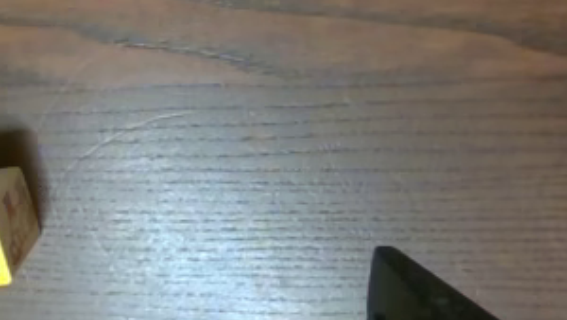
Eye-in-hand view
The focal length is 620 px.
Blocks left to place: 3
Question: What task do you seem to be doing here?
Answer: It isn't certain from this picture, but you may be about to pick up or move a small block.

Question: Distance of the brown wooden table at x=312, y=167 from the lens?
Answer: 8.4 in

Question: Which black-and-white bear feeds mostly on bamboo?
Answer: The giant panda

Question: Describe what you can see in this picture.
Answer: A dark brown wood-grain surface fills most of the view, with part of a small wooden block at the left edge and a dark shape, probably your gripper, at the bottom right.

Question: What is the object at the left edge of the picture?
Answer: It is a small wooden block with a yellow face, partly cut off by the edge of the picture.

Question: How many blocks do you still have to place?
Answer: You still have 3 blocks to place.

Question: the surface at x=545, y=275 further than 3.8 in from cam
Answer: Yes

